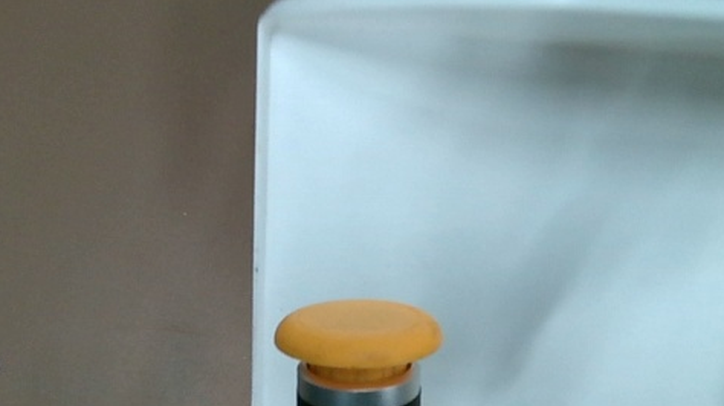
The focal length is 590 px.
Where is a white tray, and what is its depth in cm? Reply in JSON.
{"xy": [617, 180], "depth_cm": 19.7}
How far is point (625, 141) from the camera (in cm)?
19.3
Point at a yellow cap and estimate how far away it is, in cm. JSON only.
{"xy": [355, 341], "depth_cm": 13.1}
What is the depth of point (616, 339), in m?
0.213
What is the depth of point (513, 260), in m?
0.209
